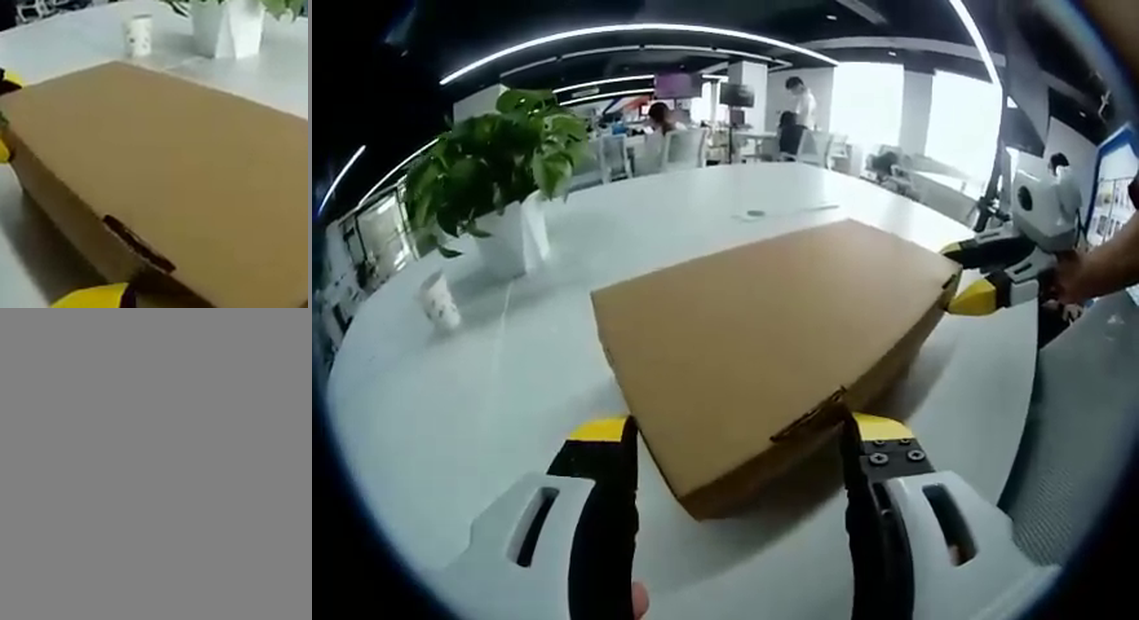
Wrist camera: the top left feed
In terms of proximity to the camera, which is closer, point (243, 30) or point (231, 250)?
point (231, 250)

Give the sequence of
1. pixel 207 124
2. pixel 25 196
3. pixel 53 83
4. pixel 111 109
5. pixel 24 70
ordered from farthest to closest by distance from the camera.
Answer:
1. pixel 24 70
2. pixel 25 196
3. pixel 53 83
4. pixel 111 109
5. pixel 207 124

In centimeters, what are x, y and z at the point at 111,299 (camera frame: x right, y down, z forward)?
(-1.5, 4.7, 10.1)

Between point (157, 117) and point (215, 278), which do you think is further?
point (157, 117)

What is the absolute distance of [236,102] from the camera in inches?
8.02

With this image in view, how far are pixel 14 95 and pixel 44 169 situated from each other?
0.114 m

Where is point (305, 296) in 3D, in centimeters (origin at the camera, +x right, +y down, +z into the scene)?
(4.4, 4.4, 8.7)

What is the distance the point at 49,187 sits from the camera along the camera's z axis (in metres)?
0.168

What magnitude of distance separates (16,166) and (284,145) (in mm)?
179

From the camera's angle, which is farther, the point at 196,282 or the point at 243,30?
the point at 243,30

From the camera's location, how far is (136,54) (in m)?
0.684

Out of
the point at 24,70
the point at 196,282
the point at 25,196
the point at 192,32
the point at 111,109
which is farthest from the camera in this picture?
the point at 192,32

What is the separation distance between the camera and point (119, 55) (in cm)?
70.6

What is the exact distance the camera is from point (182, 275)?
3.94 inches

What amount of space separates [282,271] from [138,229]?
5.2 cm

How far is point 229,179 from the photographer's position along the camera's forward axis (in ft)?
0.455

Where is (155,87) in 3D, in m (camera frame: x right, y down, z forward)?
(0.001, -0.047, 0.233)

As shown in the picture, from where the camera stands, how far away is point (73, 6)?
16.694 ft

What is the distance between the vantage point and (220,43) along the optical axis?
1.982 ft

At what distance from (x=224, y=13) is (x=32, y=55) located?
0.522 meters

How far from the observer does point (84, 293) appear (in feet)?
0.343

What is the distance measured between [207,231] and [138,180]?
42 millimetres

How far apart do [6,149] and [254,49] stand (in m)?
0.554
